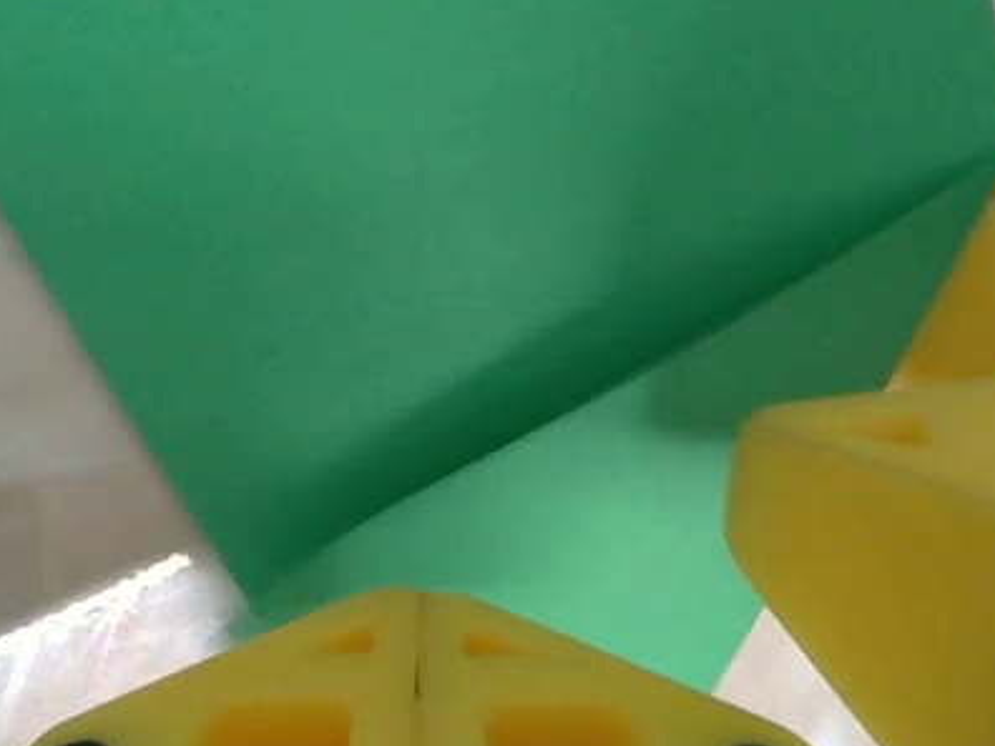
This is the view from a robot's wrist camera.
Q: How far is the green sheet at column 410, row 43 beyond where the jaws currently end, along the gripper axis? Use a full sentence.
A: The fingertips would draw even with the green sheet at column 410, row 43 after a forward move of 3 centimetres.
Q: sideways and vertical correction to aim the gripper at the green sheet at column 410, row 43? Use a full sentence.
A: The planar move that aligns the end effector with the green sheet at column 410, row 43 is 0 centimetres left and 5 centimetres up.
